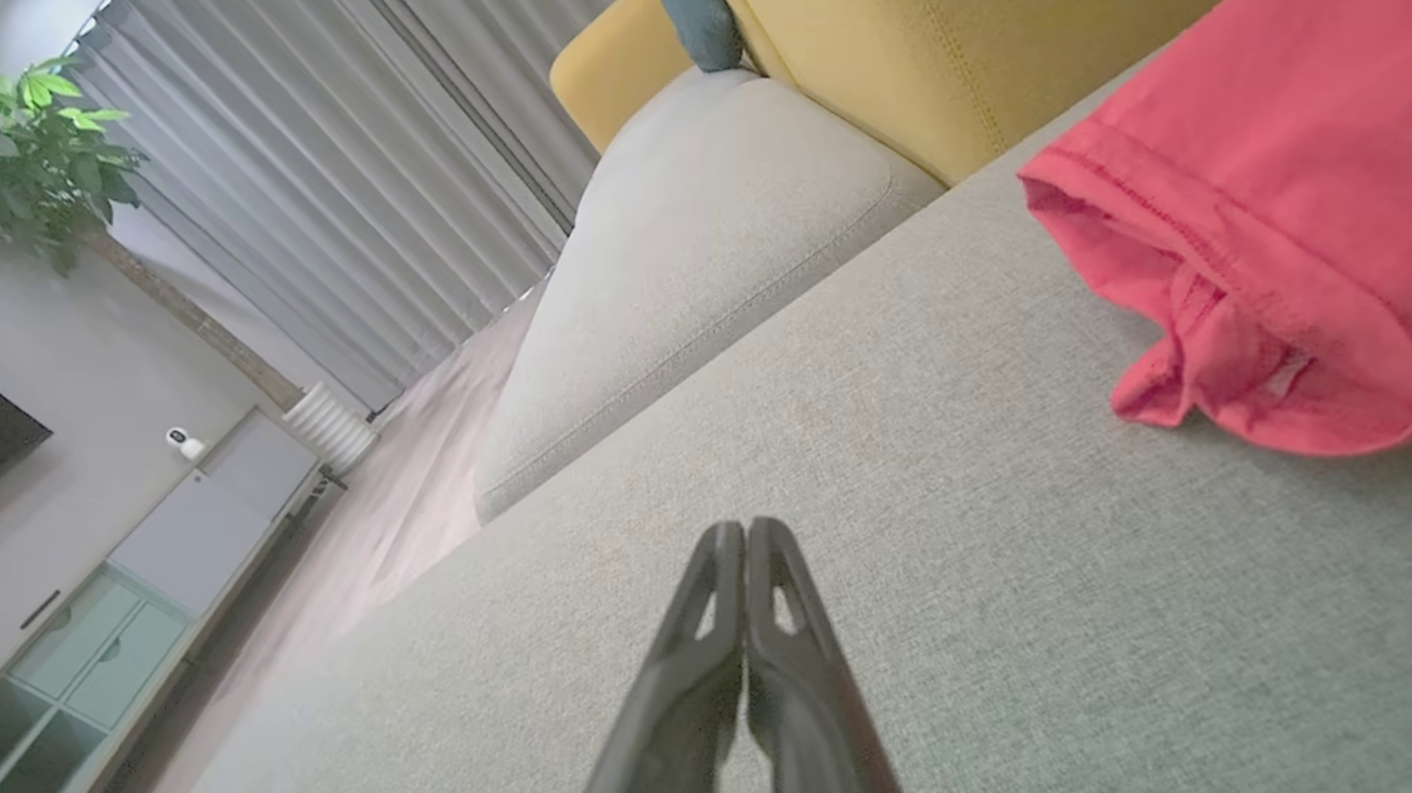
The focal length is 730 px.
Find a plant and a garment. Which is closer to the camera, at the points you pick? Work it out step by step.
Plant: at (24, 159), depth ≈ 257.9 cm
Garment: at (1391, 173), depth ≈ 14.8 cm
Compare the depths: 14.8 < 257.9
Closer to the camera: garment
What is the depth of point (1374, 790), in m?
0.13
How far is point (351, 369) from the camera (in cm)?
403.2
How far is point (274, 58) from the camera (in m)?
3.21
